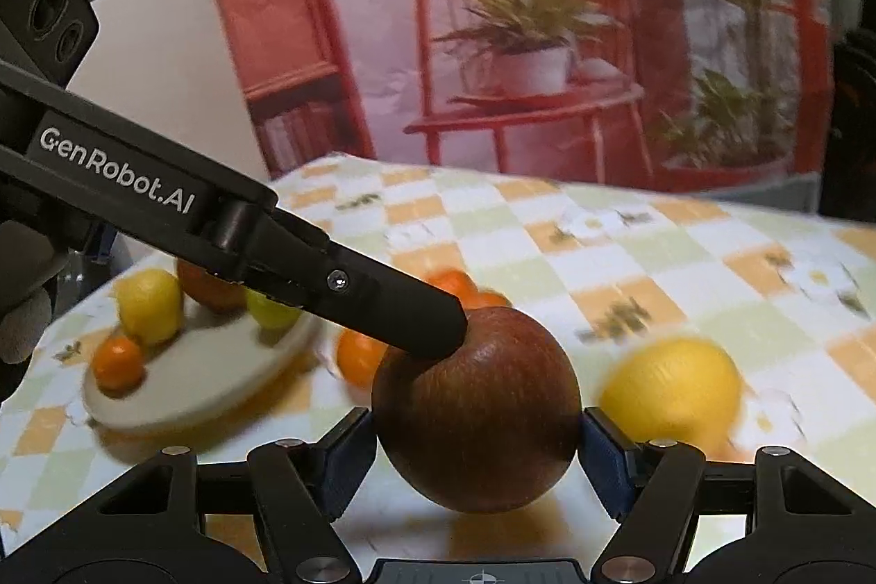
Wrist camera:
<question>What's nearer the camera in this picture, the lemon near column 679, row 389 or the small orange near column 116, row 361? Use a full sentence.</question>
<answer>In the depth comparison of the lemon near column 679, row 389 and the small orange near column 116, row 361, the closer one is the lemon.</answer>
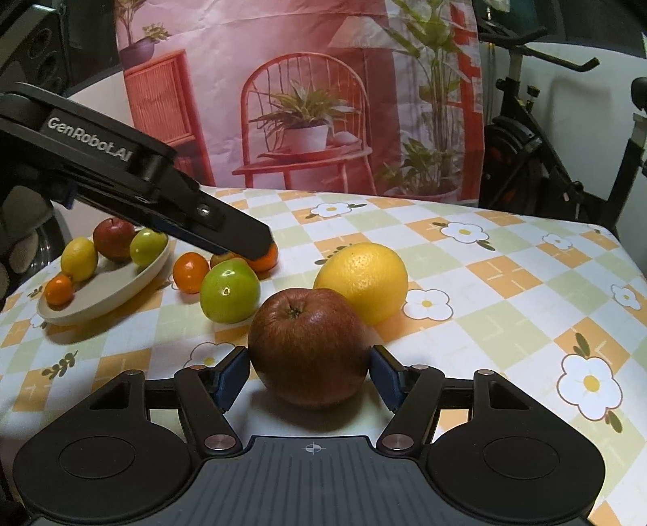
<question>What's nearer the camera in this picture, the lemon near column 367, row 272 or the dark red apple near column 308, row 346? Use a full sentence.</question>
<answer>In the depth comparison of the lemon near column 367, row 272 and the dark red apple near column 308, row 346, the closer one is the dark red apple.</answer>
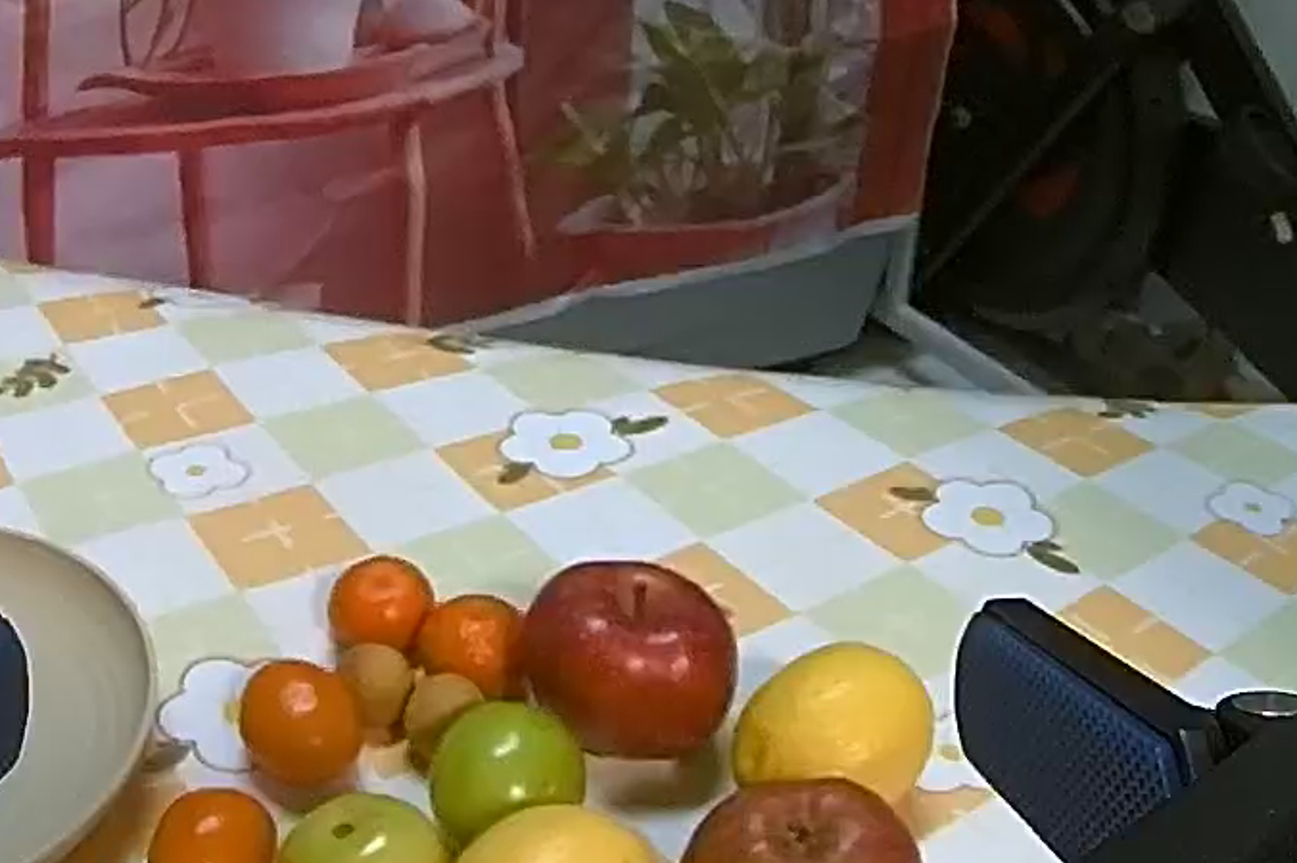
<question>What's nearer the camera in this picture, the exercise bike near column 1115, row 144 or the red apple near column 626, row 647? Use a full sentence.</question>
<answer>In the depth comparison of the exercise bike near column 1115, row 144 and the red apple near column 626, row 647, the closer one is the red apple.</answer>
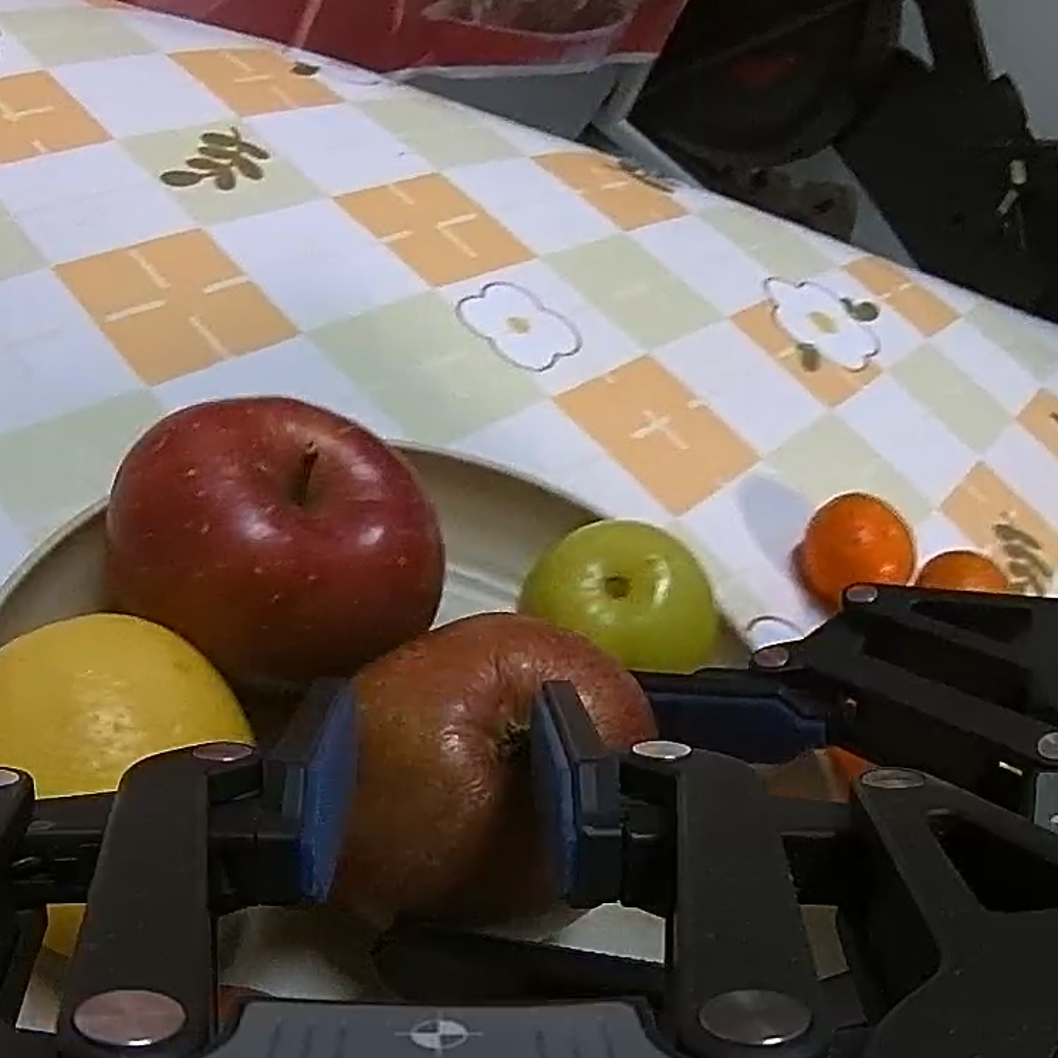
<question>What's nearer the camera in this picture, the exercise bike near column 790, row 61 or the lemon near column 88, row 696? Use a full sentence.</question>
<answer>In the depth comparison of the exercise bike near column 790, row 61 and the lemon near column 88, row 696, the closer one is the lemon.</answer>
